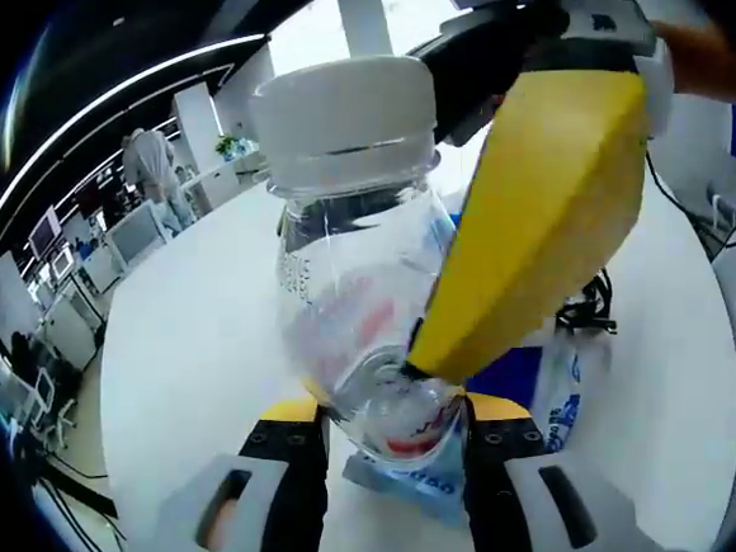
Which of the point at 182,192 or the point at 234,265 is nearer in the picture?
the point at 234,265

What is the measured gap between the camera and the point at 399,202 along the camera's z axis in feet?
0.18

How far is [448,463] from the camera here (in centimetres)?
12.2

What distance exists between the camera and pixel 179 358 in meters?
0.26

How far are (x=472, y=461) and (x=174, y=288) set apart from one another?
0.52 m

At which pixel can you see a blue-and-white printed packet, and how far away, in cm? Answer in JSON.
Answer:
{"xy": [537, 395], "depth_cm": 13.9}

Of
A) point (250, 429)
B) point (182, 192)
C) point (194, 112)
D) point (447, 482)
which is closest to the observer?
point (447, 482)

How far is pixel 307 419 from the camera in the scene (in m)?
0.09

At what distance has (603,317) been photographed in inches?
6.15

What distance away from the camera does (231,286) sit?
349 mm

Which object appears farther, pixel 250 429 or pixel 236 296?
pixel 236 296

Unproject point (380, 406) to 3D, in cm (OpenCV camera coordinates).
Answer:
(0.3, 3.8, 7.1)

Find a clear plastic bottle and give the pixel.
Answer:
[361, 302]

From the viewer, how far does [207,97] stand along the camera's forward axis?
144.94 inches

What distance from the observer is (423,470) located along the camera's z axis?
0.398ft

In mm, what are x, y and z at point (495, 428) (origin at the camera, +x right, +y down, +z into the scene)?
(43, 52, 73)

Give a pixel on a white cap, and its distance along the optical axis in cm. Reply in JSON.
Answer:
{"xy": [345, 105], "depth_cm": 4.0}

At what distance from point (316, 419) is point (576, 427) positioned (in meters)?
0.16

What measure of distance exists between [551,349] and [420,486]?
0.13 metres

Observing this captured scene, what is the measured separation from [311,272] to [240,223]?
1.889 feet
